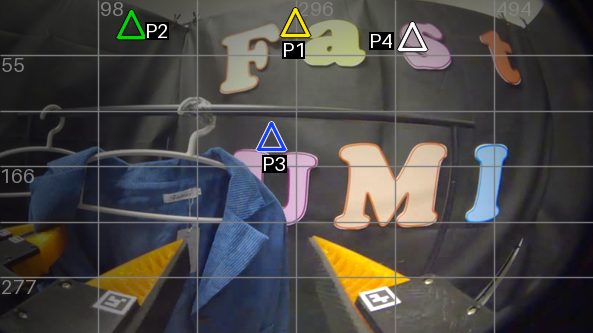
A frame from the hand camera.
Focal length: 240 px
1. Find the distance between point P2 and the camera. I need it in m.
0.630m.
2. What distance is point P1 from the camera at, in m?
0.789m.
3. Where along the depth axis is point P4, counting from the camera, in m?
0.657m.
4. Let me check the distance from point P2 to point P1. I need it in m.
0.735m.
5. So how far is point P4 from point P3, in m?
0.697m.
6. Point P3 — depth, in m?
0.781m.
